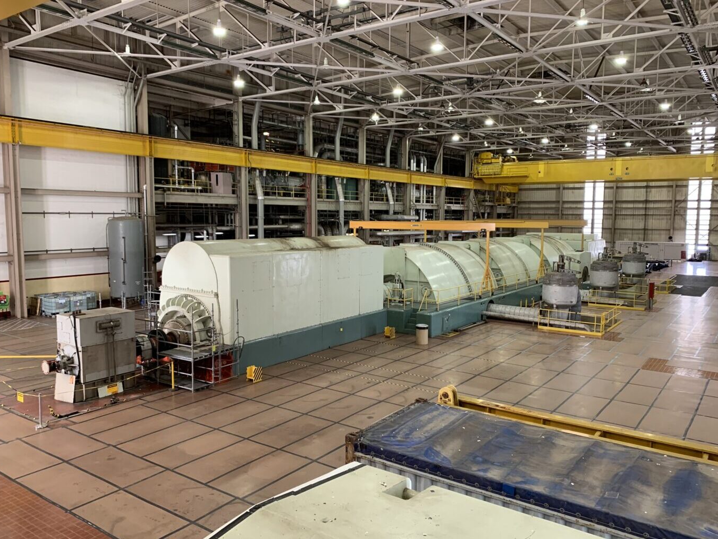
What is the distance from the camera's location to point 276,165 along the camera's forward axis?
26.0m

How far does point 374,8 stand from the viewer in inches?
670

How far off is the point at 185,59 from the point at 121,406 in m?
12.6

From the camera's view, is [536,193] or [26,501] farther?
[536,193]

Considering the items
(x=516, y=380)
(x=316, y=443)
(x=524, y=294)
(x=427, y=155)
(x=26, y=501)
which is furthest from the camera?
(x=427, y=155)

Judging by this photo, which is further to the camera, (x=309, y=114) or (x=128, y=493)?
(x=309, y=114)

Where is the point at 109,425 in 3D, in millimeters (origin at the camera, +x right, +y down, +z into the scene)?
(-4584, 2852, 9542)

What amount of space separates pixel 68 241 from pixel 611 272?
78.2 ft

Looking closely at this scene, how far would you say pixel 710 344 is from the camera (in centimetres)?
1621

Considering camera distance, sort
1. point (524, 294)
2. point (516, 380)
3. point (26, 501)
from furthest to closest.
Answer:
point (524, 294), point (516, 380), point (26, 501)

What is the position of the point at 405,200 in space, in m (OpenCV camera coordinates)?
(3.29, -4.85, 36.25)

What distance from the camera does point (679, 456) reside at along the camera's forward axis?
4901 millimetres

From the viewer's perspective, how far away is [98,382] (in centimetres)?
1082

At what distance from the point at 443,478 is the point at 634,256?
28650mm

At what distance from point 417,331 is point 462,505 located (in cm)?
1312

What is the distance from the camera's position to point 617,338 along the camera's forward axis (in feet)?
56.1

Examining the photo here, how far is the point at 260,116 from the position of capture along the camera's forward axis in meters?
26.5

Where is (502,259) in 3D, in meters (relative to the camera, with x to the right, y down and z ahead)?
(6.41, -0.46, 23.12)

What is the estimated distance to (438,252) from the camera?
20046 millimetres

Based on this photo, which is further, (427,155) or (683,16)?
(427,155)

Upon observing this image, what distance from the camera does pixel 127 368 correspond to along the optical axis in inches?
440

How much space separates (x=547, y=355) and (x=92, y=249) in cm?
1750

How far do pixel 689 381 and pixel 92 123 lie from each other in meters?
21.9
